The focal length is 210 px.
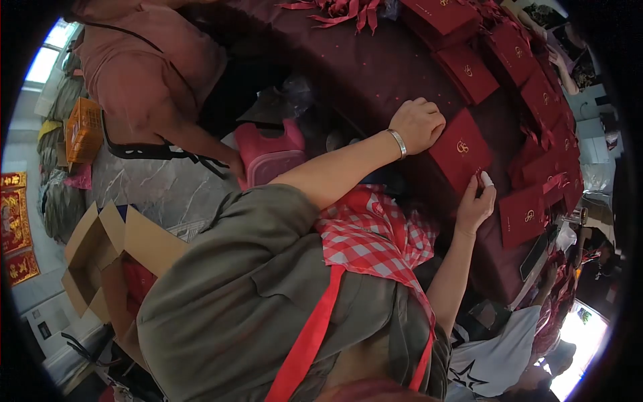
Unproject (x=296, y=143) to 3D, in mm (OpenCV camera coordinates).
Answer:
(-65, -212, 685)

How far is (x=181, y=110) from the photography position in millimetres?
443

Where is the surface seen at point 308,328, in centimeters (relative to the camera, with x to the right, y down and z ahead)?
(-0.5, 9.5, 13.7)

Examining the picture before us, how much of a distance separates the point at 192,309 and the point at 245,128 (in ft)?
2.137

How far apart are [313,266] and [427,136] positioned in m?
0.276

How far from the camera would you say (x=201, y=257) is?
0.138 meters

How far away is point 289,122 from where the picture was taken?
69.9cm

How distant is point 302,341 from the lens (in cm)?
12.9

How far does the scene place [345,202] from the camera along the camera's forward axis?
1.292ft

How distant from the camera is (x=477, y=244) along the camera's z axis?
366 mm

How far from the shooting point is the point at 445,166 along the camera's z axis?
1.052ft

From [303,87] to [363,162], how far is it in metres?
0.401

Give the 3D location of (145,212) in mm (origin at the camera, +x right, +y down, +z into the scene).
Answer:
(-1382, 66, 1244)

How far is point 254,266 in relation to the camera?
6.27 inches

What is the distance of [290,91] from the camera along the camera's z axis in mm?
613
